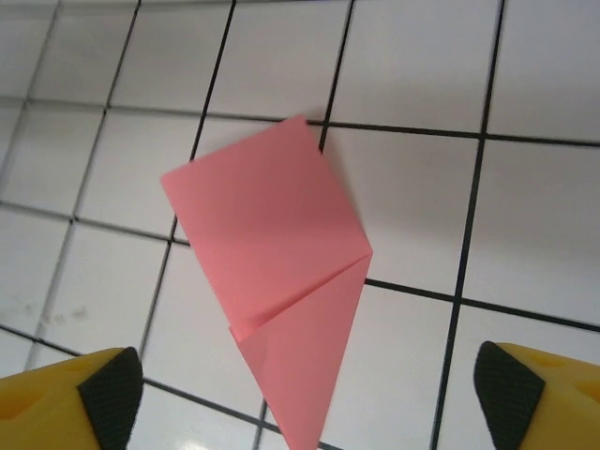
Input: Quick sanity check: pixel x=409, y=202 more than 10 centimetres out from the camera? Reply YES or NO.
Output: YES
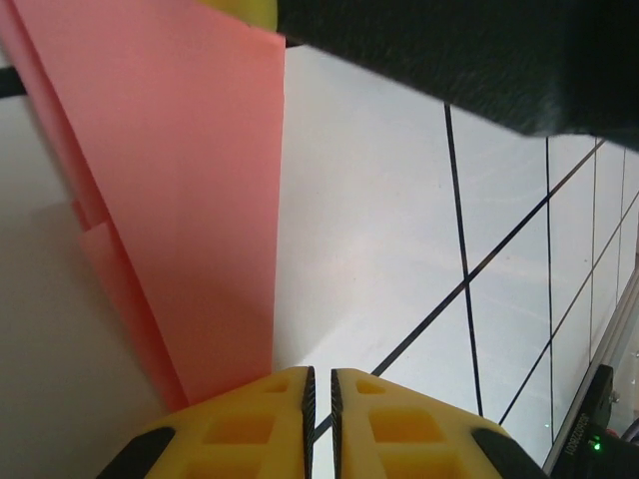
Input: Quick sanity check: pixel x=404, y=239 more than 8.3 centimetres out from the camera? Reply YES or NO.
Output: YES
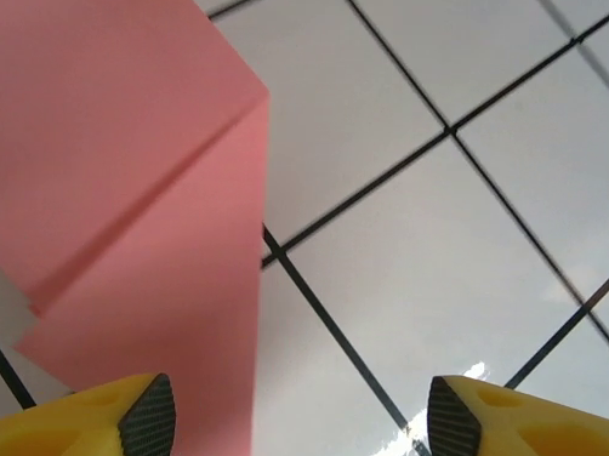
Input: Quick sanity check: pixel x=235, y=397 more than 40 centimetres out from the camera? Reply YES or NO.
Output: NO
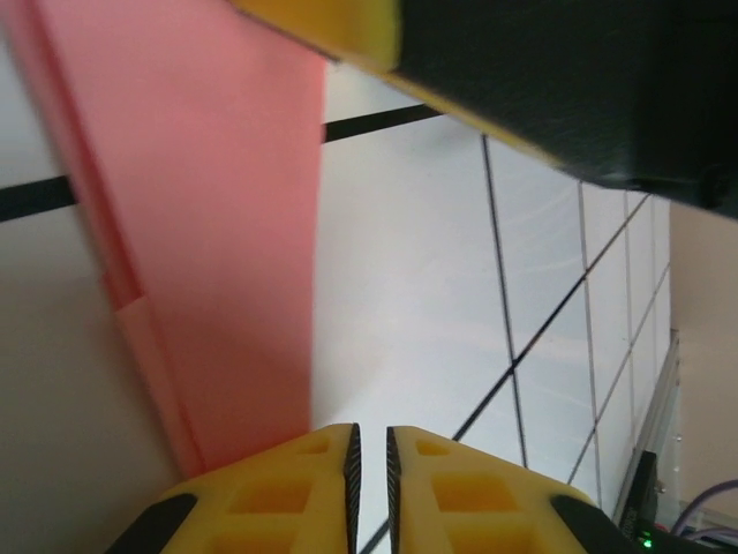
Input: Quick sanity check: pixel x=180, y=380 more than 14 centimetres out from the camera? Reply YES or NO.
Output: NO
